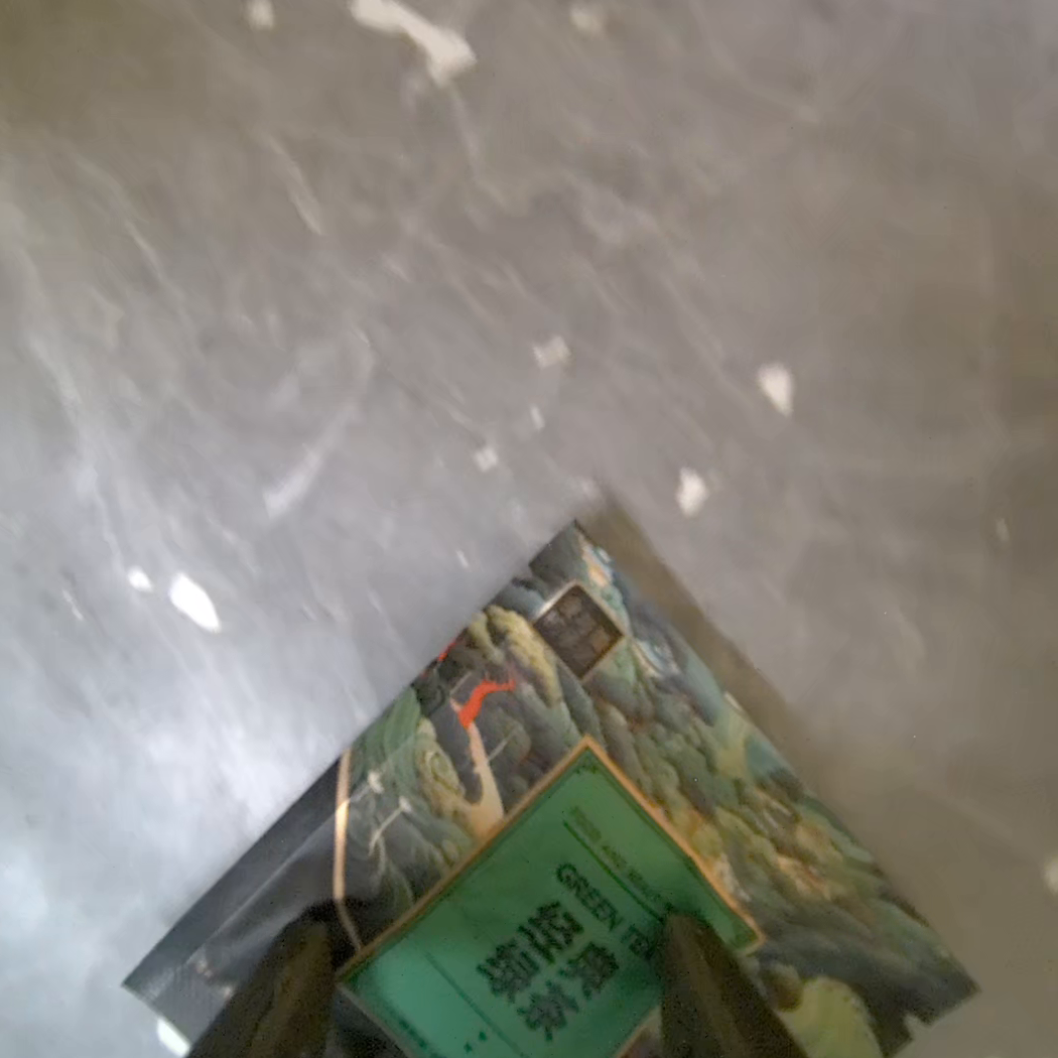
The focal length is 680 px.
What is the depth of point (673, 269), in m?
0.096
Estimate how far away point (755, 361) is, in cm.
9.6
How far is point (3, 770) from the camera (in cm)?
10.9
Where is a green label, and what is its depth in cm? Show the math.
Pixel: (507, 981)
Opposite edges: (459, 868), (626, 1041)
Size in pixels = sqrt((626 - 459)**2 + (1041 - 868)**2) = 240 px
Actual size ~ 3.1 cm
Depth = focal length * actual size / size in pixels = 680 * 3.1 / 240 = 8.8 cm
